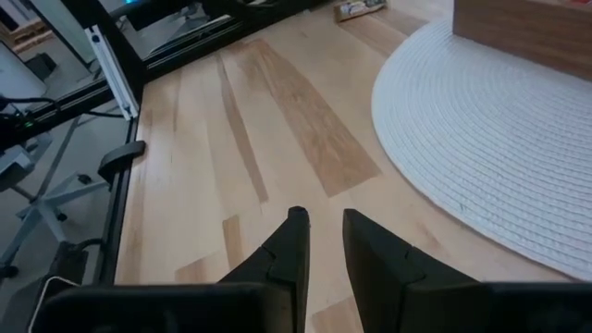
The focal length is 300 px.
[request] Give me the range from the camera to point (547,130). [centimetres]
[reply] Looks like 20.7 centimetres.
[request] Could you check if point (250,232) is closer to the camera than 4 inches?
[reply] No.
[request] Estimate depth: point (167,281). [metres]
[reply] Roughly 0.222 metres from the viewpoint.
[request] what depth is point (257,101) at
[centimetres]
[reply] The depth is 36.0 centimetres.
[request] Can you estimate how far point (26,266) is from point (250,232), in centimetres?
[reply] Estimated: 193.2 centimetres.
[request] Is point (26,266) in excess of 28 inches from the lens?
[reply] Yes.
